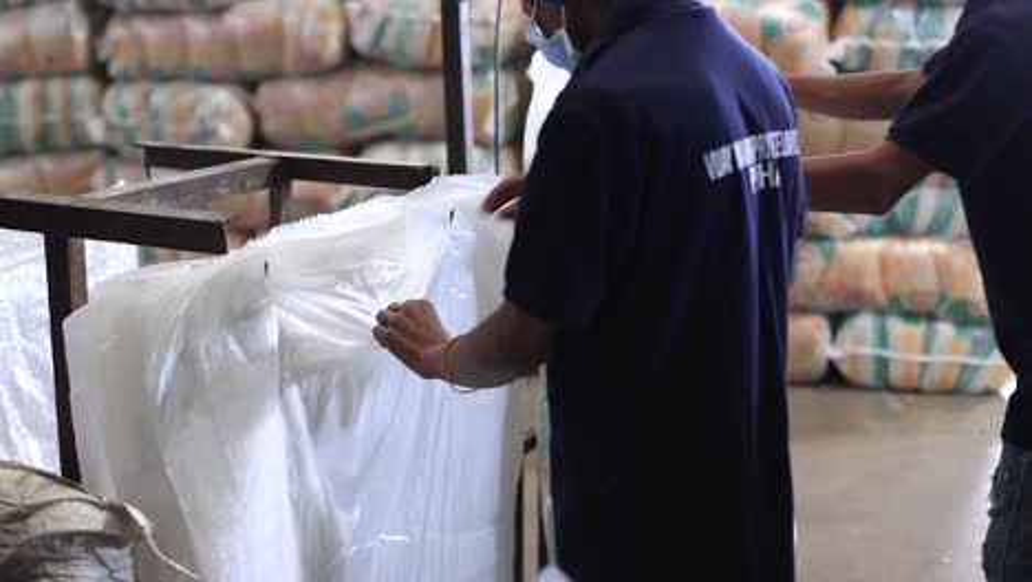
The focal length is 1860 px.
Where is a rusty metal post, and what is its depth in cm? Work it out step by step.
Position in the image: (60, 309)
Endpoints: (62, 236), (69, 479)
Span in pixels = sqrt((69 - 62)**2 + (479 - 236)**2) = 243 px
True span ~ 36.8 cm
Distance from the camera = focal length * true span / span in pixels = 1860 * 36.8 / 243 = 281.7 cm
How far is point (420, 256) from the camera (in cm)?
284.6
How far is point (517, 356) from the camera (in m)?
2.396
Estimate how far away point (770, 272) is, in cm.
251.5
